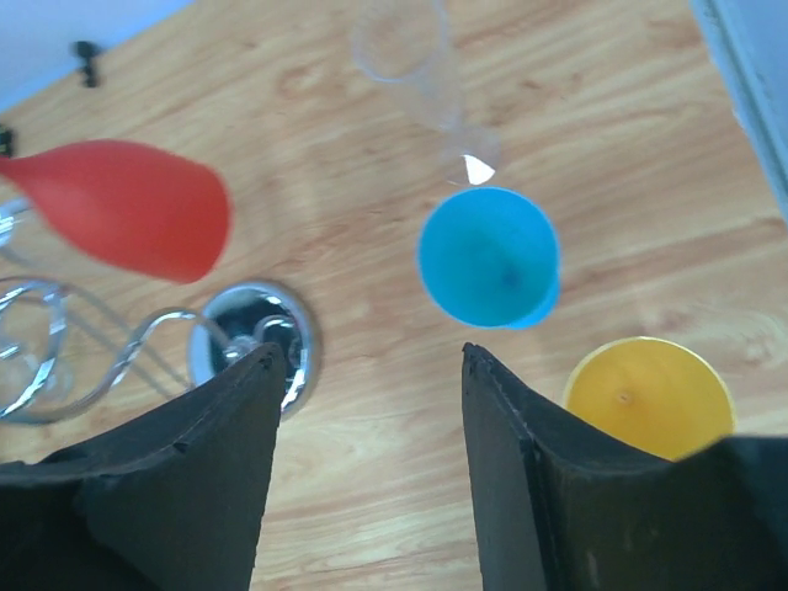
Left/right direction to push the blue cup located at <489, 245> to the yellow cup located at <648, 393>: right.
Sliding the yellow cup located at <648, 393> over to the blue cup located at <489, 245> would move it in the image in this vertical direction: up.
